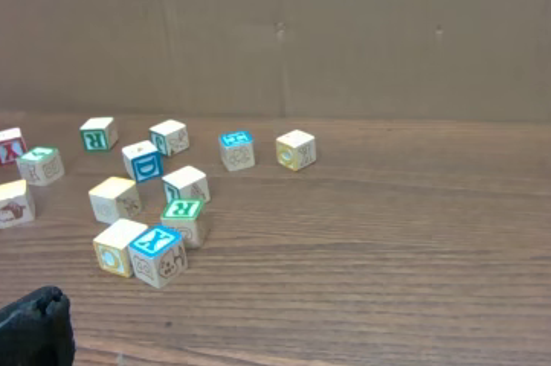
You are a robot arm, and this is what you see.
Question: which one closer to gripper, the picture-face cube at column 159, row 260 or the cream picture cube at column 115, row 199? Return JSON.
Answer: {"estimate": "picture-face cube"}

